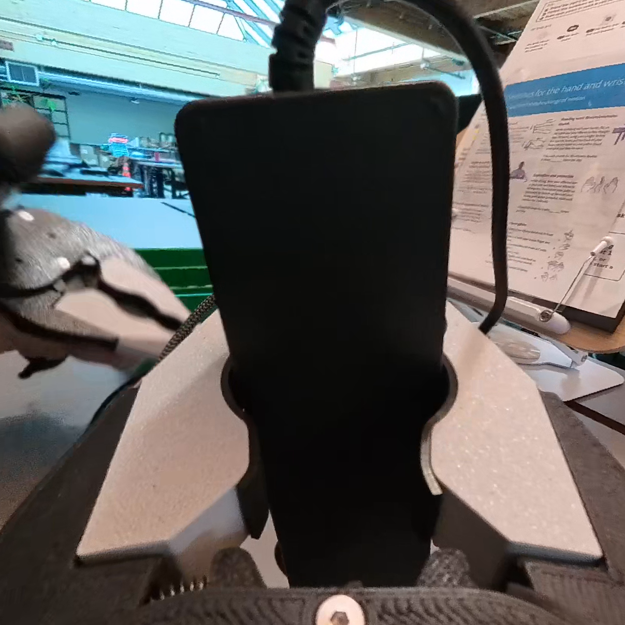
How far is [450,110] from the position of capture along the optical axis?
2.70 inches

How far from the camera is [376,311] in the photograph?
8.2cm

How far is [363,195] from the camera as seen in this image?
7.3cm

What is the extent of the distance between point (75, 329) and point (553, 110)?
21.02 inches

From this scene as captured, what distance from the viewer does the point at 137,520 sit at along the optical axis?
0.214 feet

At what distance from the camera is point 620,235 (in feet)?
1.221

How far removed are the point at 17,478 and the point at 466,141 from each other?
602mm

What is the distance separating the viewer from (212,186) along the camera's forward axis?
0.242 feet

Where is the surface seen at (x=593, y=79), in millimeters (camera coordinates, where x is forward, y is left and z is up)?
(454, -315, 258)

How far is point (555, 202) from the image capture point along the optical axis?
432 mm

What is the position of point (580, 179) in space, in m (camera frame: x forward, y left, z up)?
(0.420, -0.281, 0.137)

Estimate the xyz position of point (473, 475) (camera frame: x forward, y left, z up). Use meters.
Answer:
(0.069, -0.028, -0.028)

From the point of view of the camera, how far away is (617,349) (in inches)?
13.50

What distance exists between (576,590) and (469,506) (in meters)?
0.017

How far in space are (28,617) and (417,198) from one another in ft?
0.272

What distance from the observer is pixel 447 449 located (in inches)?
2.90
